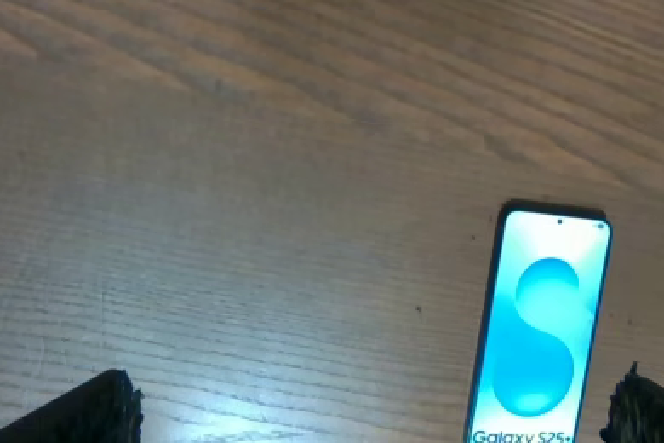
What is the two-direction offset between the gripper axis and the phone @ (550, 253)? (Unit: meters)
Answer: 0.10 right, 0.10 down
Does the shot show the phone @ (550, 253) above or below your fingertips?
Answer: above
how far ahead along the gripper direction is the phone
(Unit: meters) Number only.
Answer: 0.22
